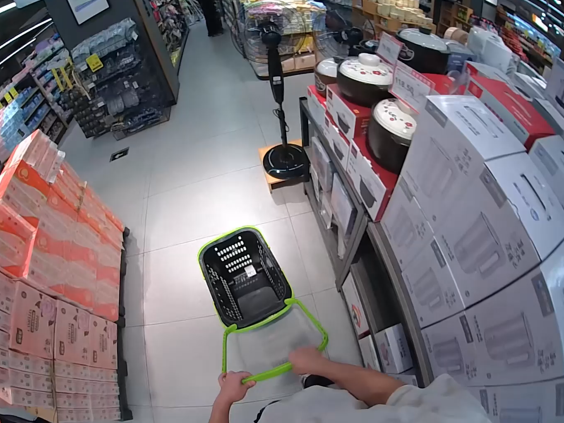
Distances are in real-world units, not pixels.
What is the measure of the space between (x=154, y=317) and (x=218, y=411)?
1.569 metres

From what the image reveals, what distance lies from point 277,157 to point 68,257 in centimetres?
182.0

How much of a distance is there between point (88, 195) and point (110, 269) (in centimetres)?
60.2

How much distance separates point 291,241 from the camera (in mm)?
1898

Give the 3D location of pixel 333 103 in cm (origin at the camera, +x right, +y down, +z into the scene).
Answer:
(20.6, -42.1, 91.5)

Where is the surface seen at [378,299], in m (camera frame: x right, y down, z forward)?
(0.440, 0.382, 1.029)

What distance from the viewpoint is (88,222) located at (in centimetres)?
143.3

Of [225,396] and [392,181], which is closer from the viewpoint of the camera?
[225,396]

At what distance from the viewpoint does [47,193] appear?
103.8 centimetres

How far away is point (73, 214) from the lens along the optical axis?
1.274 m

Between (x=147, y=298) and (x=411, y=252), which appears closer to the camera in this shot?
(x=411, y=252)

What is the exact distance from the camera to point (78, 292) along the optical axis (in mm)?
1130

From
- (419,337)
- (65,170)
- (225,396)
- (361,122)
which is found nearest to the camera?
(225,396)

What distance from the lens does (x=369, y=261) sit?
1.120 meters

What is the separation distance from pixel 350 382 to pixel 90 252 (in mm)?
1739

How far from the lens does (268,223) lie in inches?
80.18

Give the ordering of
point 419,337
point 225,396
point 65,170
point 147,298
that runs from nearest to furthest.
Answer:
point 225,396, point 419,337, point 65,170, point 147,298

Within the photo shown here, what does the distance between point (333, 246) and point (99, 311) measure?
1.698 metres

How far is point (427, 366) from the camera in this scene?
569 millimetres

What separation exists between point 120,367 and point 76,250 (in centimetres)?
101.8

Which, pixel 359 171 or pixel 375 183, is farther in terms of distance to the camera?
pixel 359 171

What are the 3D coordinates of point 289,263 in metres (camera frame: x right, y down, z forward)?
(0.054, 0.371, 1.801)

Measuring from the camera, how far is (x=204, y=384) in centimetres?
148.1
